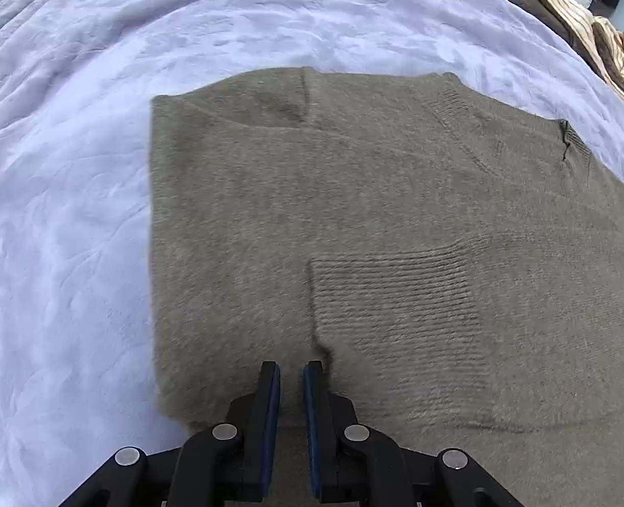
The Euclidean distance from point (442, 203) to the bed near (34, 197) measures 24.5 cm.
Seen from the camera, point (31, 199) lies at a depth of 14.0 cm.
The straight-line distance between point (501, 164) and point (333, 284) is 14.4 cm.
The straight-line distance between point (31, 199) and point (535, 345) is 31.0 cm.
The estimated distance from point (44, 128) to point (424, 36) is 33.4 cm.
